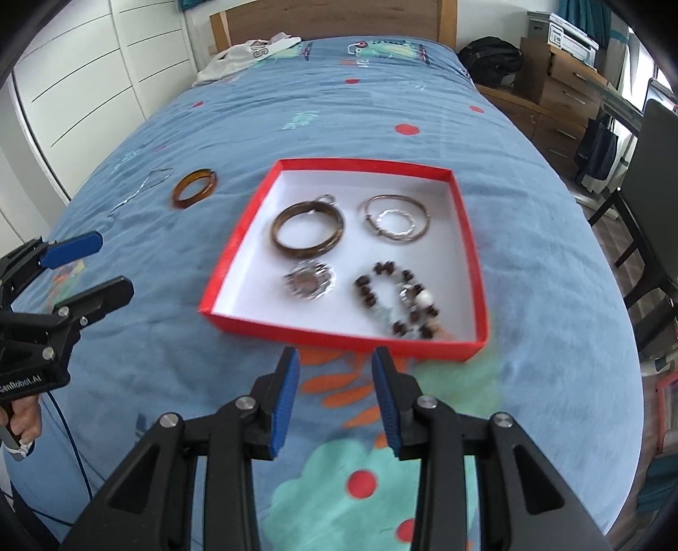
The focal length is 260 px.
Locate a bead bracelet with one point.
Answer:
(398, 303)

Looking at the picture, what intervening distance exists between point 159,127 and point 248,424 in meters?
0.946

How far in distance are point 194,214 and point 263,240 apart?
117 mm

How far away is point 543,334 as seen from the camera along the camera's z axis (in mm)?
169

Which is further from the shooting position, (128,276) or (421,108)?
(421,108)

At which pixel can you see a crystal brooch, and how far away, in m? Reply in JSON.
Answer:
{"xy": [309, 281], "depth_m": 0.219}

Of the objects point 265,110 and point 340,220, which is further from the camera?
point 265,110

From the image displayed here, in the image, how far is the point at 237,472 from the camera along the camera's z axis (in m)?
0.046

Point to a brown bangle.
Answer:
(307, 235)

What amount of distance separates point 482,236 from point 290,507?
29.1 cm

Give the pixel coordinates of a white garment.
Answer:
[245, 53]

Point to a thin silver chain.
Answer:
[139, 188]

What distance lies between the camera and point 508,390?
0.153 meters

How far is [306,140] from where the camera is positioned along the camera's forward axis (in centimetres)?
36.7

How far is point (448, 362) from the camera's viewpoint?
17.4 cm

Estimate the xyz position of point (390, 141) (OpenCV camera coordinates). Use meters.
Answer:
(0.085, -0.221, 0.352)

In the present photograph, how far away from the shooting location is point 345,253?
0.790 feet

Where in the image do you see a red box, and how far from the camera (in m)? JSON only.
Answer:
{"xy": [237, 228], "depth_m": 0.218}

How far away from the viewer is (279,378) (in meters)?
0.089

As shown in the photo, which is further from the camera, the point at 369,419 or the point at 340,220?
the point at 340,220

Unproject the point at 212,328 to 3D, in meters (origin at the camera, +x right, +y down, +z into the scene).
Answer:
(-0.104, 0.037, 0.204)

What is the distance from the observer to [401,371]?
0.177 meters

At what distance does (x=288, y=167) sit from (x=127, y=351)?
10.91 inches
